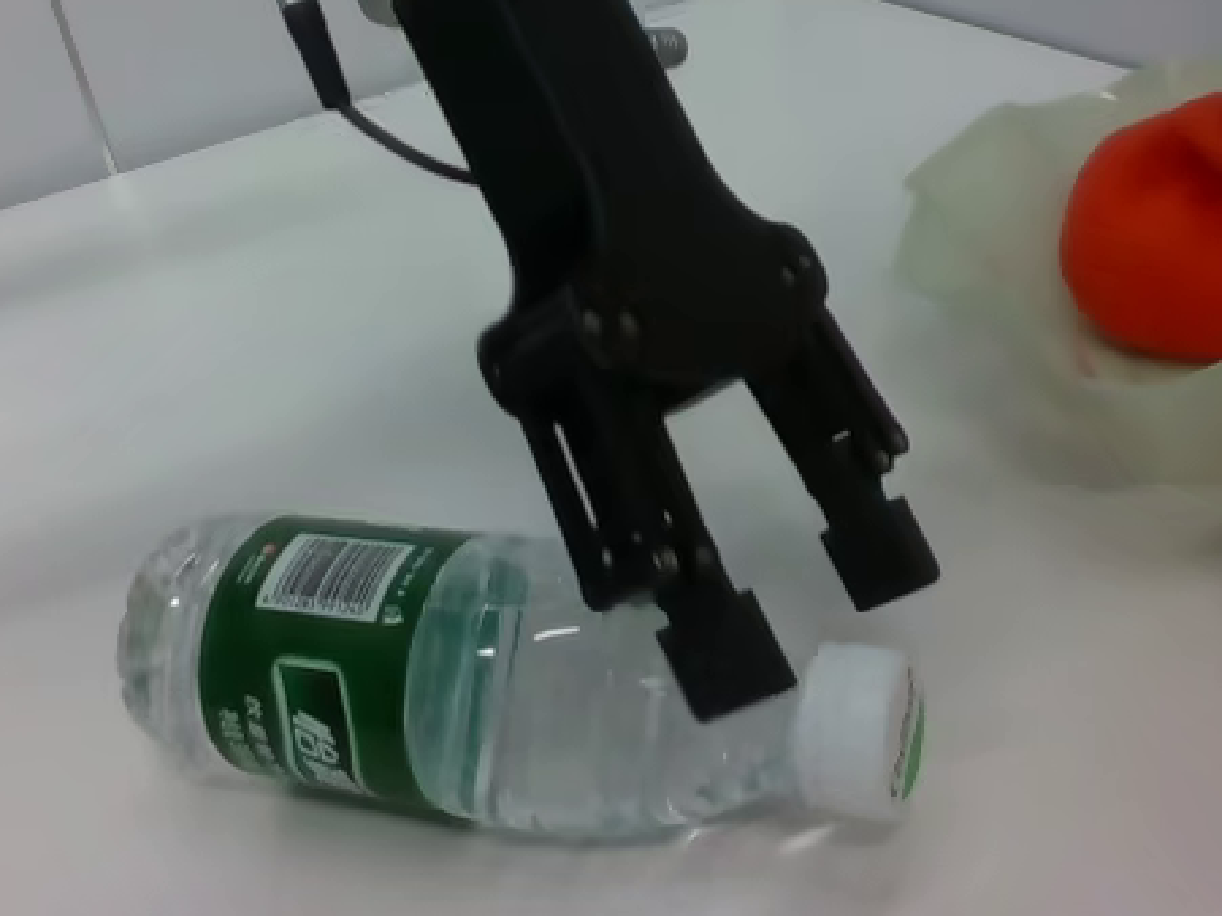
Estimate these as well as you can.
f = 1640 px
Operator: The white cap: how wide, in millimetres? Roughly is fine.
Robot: around 25 mm
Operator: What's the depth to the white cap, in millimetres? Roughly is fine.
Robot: around 318 mm
